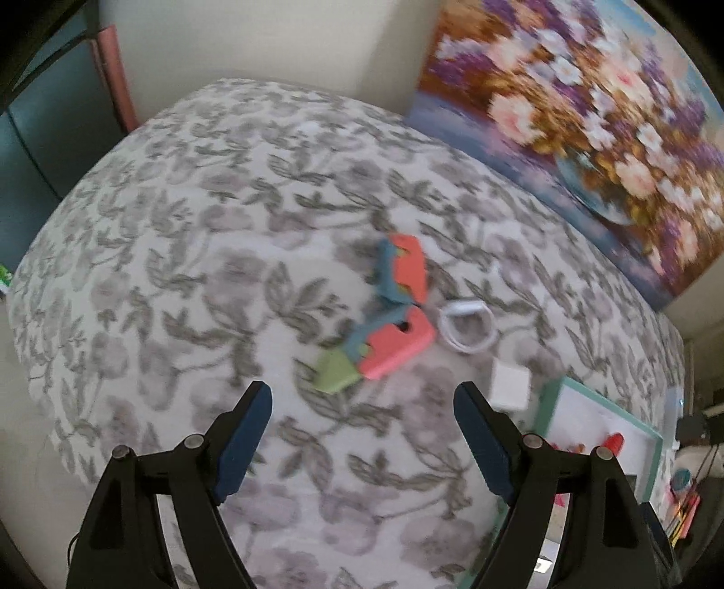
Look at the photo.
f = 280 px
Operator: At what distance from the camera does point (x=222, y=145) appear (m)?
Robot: around 0.316m
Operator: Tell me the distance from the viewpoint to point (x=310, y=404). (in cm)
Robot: around 20.7cm
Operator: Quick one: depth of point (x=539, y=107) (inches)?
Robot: around 9.4in
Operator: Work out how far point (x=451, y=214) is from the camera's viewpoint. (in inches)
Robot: around 11.7in
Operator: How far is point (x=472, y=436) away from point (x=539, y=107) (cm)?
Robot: around 40.7cm
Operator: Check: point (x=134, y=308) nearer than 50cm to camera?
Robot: yes
